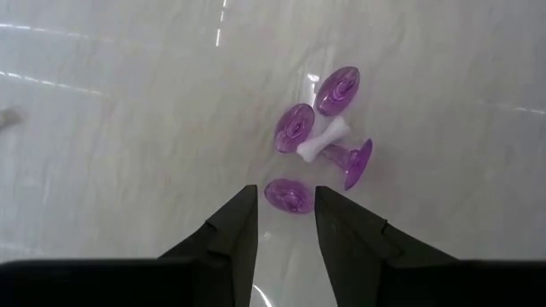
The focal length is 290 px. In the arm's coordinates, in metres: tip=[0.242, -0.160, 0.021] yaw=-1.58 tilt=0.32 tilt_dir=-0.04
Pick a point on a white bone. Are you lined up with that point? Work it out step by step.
White bone: at (325, 140)
Where the gripper would land: (282, 187)
Error right in the picture ≈ 0.018 m
Error up in the picture ≈ 0.021 m
Picture right, in the arm's axes = (cos(yaw), sin(yaw)) = (cos(-1.58), sin(-1.58)) = (-0.009, -1.000)
Picture up, in the arm's axes = (-sin(yaw), cos(yaw)) = (1.000, -0.009)
Move = error right × picture right + error up × picture up = 0.018 × (-0.009, -1.000) + 0.021 × (1.000, -0.009) = (0.021, -0.018) m
New position = tip + move = (0.242, -0.160) + (0.021, -0.018) = (0.263, -0.178) m
Length of the move = √(0.021² + (-0.018)²) = 0.028 m
Lined up (within 0.02 m)? 0.028 ≥ 0.02, so no
